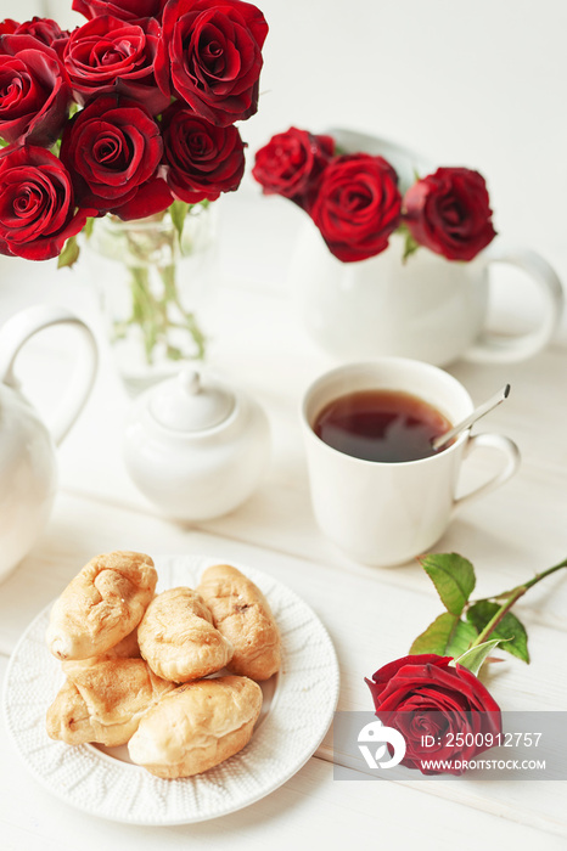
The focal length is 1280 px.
Q1. Using depth, how far is the sugar bowl lid at (190, 403) from the white sugar bowl at (196, 446)?
A1. 24 mm

Q2. the depth at the red rose bouquet at (376, 198)?
A2. 720 mm

Q3. How far is the white teacup from where the picture was taken?
A3. 652 mm

Q4. What is the depth value of pixel (45, 51)?
A4. 608 mm

